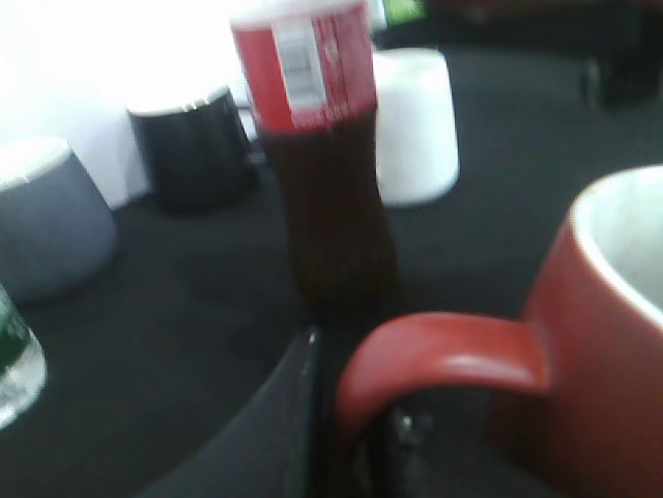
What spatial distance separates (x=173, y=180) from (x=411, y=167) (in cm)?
18.2

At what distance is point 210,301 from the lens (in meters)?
0.30

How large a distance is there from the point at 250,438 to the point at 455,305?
0.21 m

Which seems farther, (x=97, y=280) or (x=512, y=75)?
(x=512, y=75)

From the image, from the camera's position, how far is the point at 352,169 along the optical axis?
0.23 meters

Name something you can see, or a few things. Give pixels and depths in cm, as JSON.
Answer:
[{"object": "white mug", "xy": [414, 125], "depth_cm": 33.6}, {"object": "cola bottle", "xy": [322, 157], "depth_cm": 22.4}, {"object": "grey-blue mug", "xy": [52, 218], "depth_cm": 31.3}]

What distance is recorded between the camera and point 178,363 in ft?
0.87

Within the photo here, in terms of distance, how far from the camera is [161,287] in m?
0.33

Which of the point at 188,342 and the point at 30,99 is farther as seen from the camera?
the point at 30,99

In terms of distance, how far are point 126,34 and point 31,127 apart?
0.353 ft

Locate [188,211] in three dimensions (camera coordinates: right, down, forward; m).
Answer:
(-0.113, -0.016, 0.403)

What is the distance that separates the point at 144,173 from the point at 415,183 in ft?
0.82

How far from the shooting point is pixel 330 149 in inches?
8.76

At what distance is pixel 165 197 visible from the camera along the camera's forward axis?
0.41 m

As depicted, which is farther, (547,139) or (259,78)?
(547,139)

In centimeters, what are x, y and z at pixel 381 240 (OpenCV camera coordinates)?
(2.6, 0.4, 26.1)

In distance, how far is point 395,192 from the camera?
1.173ft

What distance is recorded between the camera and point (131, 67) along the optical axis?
0.43m
